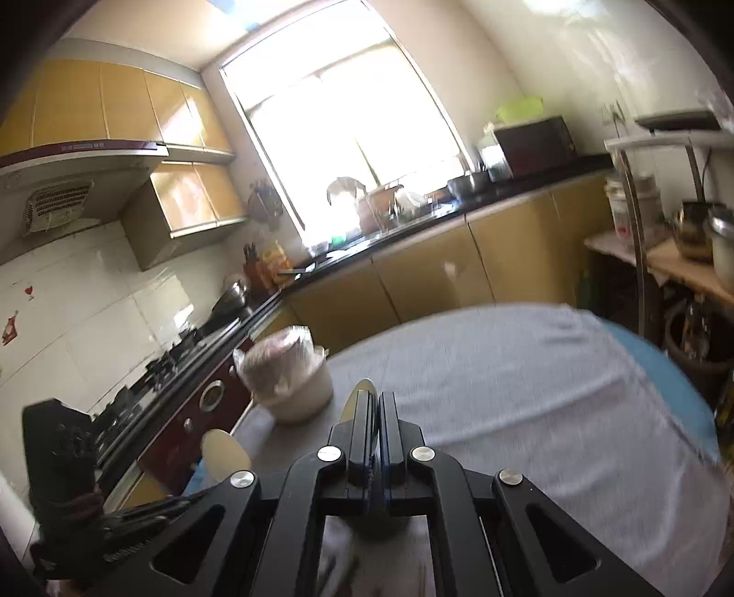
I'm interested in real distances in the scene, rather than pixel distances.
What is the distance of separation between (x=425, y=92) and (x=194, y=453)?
2027mm

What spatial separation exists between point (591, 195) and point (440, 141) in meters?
0.95

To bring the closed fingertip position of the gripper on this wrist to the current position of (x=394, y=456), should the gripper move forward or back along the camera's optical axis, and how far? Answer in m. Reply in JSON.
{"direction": "back", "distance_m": 0.049}

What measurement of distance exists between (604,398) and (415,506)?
0.33 meters

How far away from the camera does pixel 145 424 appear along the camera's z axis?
17.19 inches

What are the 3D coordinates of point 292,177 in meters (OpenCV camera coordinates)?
(-0.508, -0.939, 1.588)

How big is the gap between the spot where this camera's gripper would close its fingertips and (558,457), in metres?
0.24

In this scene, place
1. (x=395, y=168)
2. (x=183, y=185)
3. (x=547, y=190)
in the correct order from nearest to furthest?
(x=547, y=190) < (x=183, y=185) < (x=395, y=168)

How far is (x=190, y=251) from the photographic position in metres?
1.40

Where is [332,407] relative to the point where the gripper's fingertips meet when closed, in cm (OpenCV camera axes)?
(-7.7, 12.5, 39.9)

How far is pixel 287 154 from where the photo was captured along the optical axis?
1524 millimetres

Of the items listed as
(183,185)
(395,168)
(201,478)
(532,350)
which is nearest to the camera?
(532,350)

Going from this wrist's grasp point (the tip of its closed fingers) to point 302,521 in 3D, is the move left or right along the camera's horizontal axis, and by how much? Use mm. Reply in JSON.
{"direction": "left", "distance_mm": 17}

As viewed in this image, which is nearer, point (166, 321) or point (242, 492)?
point (242, 492)

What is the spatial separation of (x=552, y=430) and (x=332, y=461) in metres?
0.30

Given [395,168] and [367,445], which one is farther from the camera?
[395,168]

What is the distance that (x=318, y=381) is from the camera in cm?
51.5

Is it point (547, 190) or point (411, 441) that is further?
point (547, 190)

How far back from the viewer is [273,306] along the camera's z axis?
3.660 ft

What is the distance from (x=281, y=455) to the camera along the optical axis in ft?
1.48

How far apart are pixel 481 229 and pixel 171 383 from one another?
1189mm

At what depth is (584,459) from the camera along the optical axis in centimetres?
20.4

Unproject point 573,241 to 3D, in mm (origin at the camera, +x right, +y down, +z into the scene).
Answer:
(887, -361, 969)

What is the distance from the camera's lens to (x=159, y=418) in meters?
0.48

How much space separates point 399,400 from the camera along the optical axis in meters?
0.46

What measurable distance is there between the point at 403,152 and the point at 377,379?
4.848 feet

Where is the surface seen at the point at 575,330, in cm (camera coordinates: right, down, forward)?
(33.3, 1.1, 37.4)
